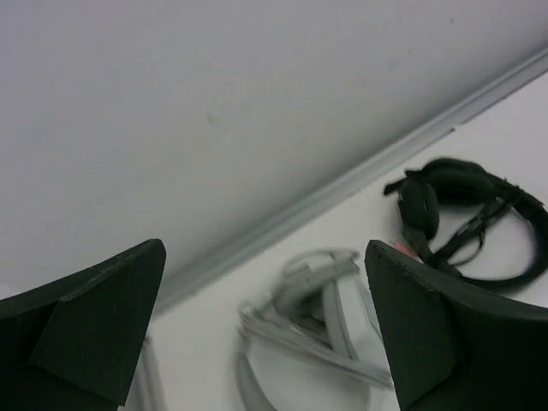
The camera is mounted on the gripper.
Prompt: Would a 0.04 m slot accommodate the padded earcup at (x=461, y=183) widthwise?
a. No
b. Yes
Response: a. No

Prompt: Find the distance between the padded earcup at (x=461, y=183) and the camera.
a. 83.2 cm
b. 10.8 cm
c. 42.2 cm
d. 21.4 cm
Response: c. 42.2 cm

